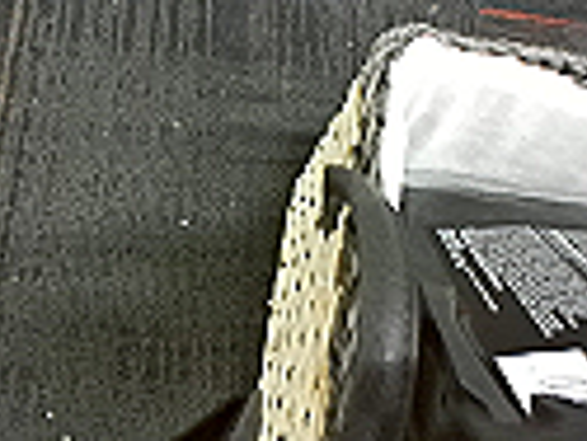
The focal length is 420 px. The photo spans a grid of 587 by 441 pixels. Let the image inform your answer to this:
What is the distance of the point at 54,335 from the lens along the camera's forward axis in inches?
10.97

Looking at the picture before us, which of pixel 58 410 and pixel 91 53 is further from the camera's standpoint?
pixel 91 53

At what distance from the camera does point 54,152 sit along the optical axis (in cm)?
31.5

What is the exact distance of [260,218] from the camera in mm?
329

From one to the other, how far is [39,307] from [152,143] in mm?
139

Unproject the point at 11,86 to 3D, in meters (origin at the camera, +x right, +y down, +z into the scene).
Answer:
(-0.208, -0.099, 0.323)

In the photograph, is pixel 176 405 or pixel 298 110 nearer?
pixel 176 405

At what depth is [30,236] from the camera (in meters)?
0.29

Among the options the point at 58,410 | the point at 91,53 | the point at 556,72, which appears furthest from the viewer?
the point at 91,53

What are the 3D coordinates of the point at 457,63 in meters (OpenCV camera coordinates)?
(0.076, -0.072, 0.191)

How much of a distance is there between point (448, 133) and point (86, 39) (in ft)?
0.95

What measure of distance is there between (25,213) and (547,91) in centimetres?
32.9

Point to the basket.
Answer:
(312, 293)

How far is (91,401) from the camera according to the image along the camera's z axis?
0.889 feet

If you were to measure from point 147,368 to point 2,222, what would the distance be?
140 millimetres

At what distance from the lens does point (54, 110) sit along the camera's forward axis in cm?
32.4

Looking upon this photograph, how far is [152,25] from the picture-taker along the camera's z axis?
1.181ft

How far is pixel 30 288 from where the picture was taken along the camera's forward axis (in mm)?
284
